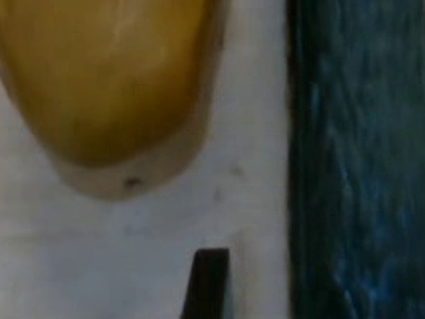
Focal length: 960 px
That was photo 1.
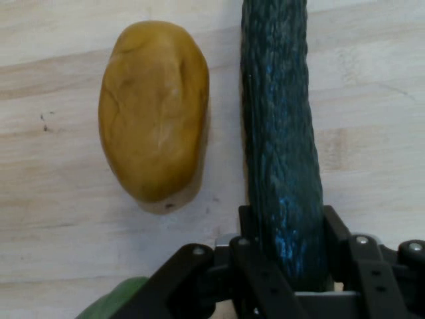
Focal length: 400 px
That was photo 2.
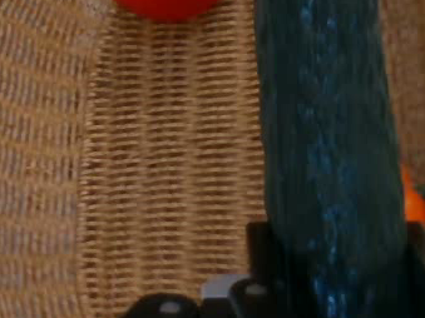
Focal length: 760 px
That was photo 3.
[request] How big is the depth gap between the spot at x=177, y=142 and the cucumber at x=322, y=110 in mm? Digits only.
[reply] 262
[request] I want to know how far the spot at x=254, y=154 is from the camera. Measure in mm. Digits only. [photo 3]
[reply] 395
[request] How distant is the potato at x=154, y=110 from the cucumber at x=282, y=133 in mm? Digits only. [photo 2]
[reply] 62
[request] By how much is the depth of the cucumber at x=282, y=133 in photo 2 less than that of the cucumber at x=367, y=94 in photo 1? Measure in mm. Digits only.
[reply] 48
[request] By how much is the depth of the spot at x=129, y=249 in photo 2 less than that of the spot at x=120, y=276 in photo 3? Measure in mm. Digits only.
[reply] 169
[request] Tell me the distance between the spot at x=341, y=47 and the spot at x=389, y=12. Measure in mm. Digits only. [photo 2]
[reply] 33
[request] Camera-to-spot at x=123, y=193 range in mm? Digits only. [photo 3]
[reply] 420
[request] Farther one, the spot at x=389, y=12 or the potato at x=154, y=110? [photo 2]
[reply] spot at x=389, y=12
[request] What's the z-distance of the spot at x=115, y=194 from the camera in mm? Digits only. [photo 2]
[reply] 244
